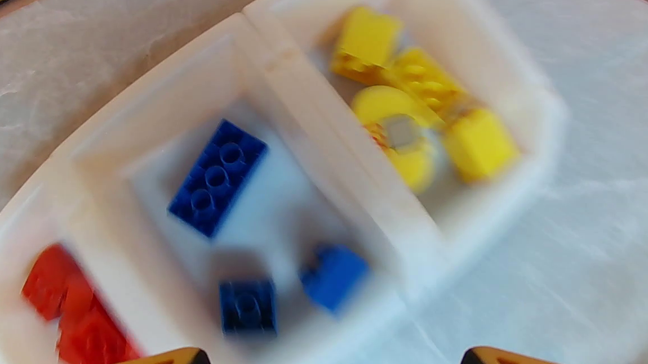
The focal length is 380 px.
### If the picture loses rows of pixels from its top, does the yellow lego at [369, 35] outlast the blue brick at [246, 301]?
no

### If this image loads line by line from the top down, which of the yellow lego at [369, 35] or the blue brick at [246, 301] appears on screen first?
the yellow lego

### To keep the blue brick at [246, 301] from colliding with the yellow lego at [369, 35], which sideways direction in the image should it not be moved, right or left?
right

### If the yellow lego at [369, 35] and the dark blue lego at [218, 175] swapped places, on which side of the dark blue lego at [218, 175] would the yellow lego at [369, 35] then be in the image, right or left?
left

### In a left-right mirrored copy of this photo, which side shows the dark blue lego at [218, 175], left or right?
right

